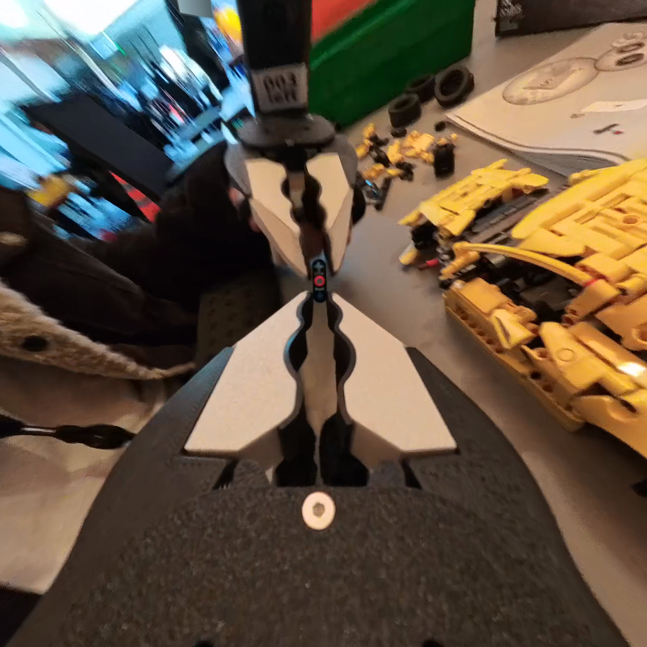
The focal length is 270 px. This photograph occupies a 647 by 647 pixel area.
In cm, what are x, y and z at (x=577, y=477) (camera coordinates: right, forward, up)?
(12.1, 13.0, -7.4)

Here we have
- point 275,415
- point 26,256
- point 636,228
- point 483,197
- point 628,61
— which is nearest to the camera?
point 275,415

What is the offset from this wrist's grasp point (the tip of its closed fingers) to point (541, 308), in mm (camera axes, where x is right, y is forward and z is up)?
(113, -12, -7)

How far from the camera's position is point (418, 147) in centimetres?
34.1

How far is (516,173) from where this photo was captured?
19.6 cm

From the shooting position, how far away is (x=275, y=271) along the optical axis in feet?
1.104

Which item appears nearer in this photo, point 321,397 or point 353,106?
point 321,397

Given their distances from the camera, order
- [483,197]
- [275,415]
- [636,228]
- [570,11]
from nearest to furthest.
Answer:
1. [275,415]
2. [636,228]
3. [483,197]
4. [570,11]

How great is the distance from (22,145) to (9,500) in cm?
599.8

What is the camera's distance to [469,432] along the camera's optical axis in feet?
0.220

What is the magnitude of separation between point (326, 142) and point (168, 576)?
0.235 metres

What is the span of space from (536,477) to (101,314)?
1.204ft

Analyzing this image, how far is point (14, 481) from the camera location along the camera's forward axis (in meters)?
0.195

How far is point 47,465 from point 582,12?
0.735 meters

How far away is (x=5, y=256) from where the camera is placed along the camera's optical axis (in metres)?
0.219

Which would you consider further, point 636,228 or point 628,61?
point 628,61

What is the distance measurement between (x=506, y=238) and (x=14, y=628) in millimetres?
345

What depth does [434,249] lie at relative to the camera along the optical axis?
246 mm

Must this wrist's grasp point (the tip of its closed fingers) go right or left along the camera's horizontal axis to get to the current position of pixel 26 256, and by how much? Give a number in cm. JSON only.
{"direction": "left", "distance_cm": 25.9}

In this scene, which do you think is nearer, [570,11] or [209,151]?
[209,151]

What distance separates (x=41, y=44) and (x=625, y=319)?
7.139 metres

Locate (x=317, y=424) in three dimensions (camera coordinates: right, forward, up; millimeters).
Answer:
(-4, 200, -74)

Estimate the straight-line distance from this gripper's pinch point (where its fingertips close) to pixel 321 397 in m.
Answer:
0.093

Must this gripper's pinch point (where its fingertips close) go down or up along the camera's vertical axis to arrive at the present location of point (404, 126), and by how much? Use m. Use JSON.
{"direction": "up", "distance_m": 0.274}

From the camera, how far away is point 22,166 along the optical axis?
9.476 feet

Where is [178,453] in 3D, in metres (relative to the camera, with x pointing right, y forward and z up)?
(-0.034, 0.063, -0.030)

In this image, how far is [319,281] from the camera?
14.4cm
